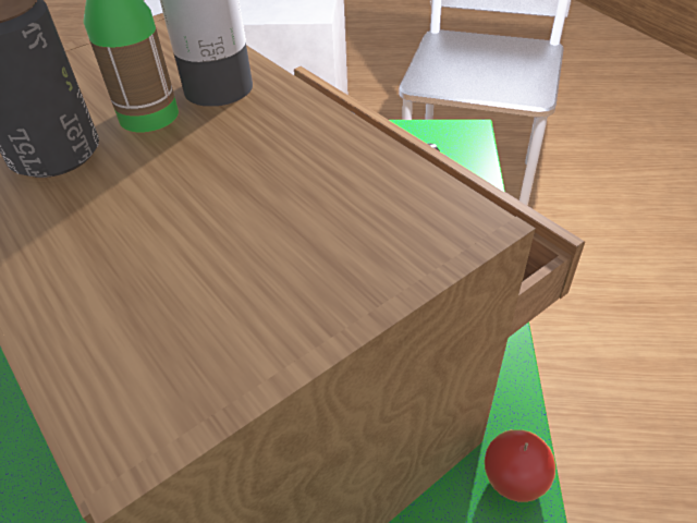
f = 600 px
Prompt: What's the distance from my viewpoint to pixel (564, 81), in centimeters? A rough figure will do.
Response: 262 centimetres

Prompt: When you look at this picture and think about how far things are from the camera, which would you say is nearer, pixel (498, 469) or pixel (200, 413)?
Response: pixel (200, 413)

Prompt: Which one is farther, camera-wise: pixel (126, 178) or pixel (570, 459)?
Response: pixel (570, 459)

